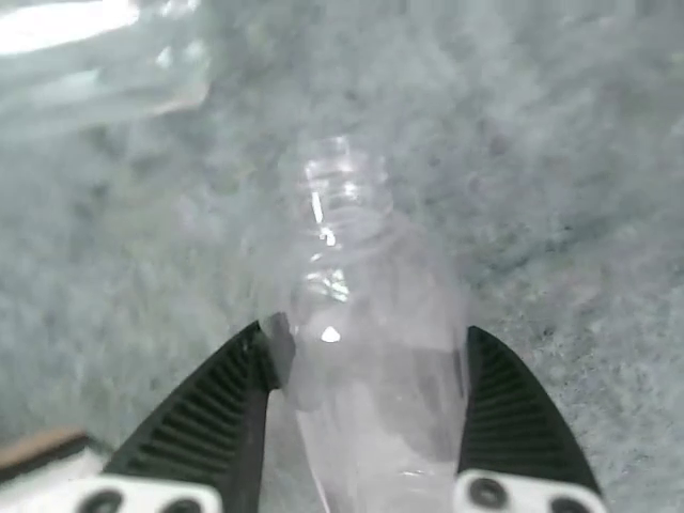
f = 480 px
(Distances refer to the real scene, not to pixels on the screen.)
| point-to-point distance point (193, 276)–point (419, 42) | 3.9 in |
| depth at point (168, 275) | 6.3 in |
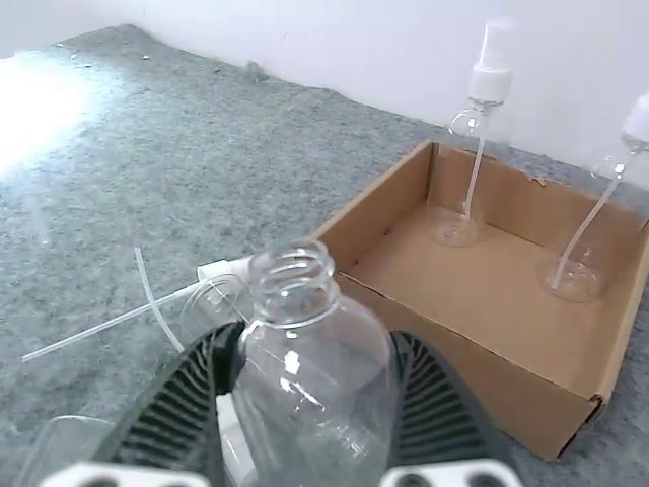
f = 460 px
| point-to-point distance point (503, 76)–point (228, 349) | 8.8 in |
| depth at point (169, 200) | 13.9 in |
